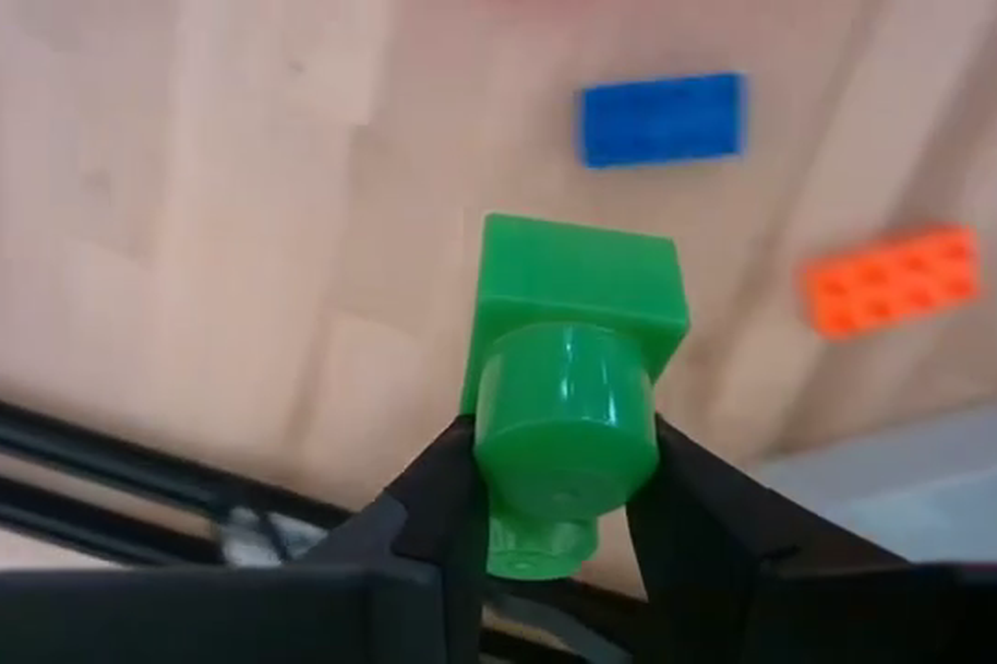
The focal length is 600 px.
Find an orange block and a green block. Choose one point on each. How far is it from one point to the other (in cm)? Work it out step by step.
Orange block: pixel (876, 286), depth ≈ 25.9 cm
Green block: pixel (580, 323), depth ≈ 8.9 cm
Offset in the image plane ≈ 15.4 cm
Depth offset = 25.9 − 8.9 = 17.0 cm
Total distance = √(offset in the image plane² + depth offset²) = √(15.4² + 17.0²) = 22.9 cm
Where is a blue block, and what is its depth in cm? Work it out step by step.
Pixel: (663, 120)
Edges: (579, 129), (745, 113)
Apparent size = √((745 − 579)² + (129 − 113)²) = 167 px
Actual size ≈ 6.7 cm
Distance = focal length × actual size ÷ apparent size = 600 × 6.7 ÷ 167 = 24.1 cm
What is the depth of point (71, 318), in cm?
31.9
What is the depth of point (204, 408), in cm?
33.1
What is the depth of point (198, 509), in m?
0.332
